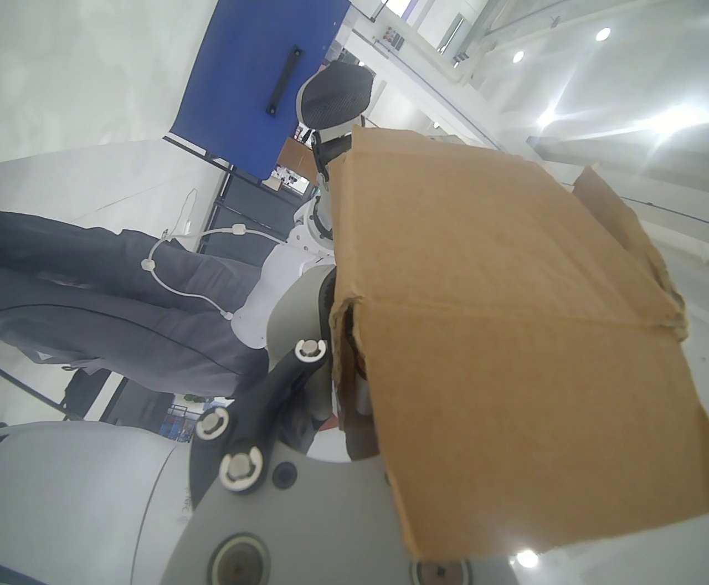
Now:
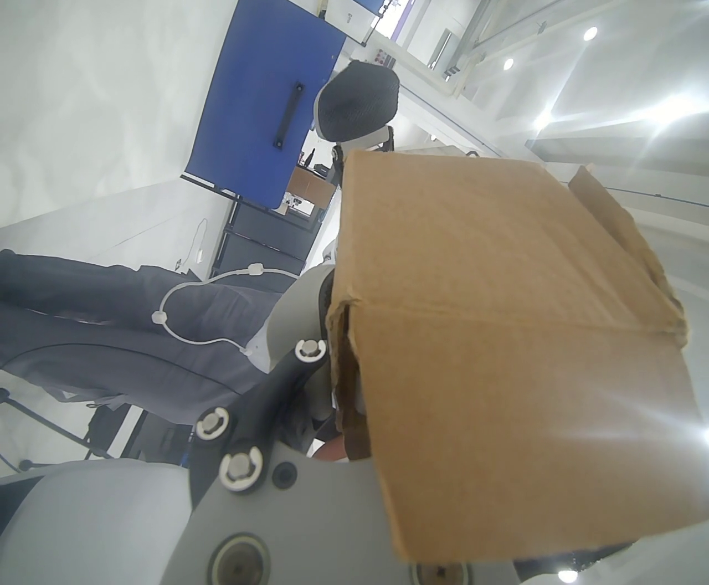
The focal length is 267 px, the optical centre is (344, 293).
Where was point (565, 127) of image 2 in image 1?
[567, 126]
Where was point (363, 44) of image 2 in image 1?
[372, 19]
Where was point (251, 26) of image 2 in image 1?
out of view
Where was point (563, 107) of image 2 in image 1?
[567, 106]
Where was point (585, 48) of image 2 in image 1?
[596, 49]
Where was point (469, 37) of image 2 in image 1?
[482, 24]
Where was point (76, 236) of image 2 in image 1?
[58, 196]
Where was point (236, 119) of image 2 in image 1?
[229, 81]
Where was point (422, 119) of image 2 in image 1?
[427, 105]
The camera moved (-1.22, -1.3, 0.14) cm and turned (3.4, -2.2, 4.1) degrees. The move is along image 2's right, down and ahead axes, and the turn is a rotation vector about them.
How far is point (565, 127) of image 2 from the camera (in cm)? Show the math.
Same point in image 1: (567, 126)
Lens distortion: too large to triangulate
Depth by eye ≈ 396.8 cm
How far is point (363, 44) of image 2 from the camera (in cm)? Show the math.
Same point in image 1: (372, 19)
Lens distortion: too large to triangulate
Depth by eye ≈ 449.6 cm
